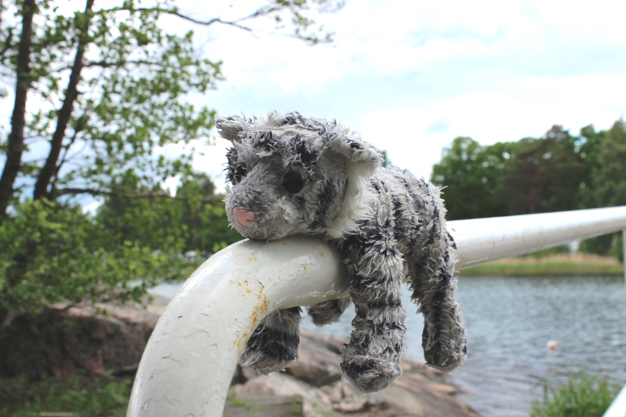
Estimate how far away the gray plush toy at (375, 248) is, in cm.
61.4
